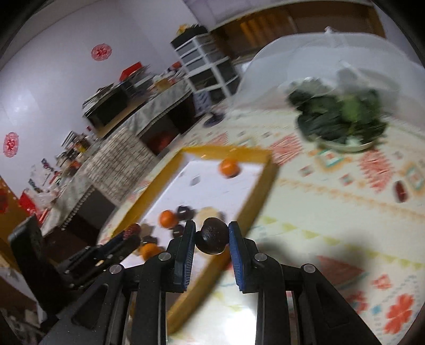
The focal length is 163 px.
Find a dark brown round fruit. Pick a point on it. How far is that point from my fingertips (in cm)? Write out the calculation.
Where the fingertips would meet: at (211, 228), depth ≈ 12.9 cm
Dark brown round fruit: at (211, 239), depth ≈ 10.7 cm
Ahead = object depth − fingertip depth = 10.7 − 12.9 = -2.2 cm
Right of the fingertips ≈ 0.0 cm
Down from the fingertips ≈ 0.2 cm
Total distance = √(ahead² + right² + down²) = √((-2.2)² + 0.0² + 0.2²) = 2.2 cm
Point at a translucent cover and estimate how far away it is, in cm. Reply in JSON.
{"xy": [292, 58], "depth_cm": 31.1}
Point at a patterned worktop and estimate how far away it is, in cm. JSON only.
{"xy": [332, 212], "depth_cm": 16.5}
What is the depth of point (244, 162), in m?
0.30
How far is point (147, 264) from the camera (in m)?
0.07
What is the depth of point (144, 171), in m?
0.98
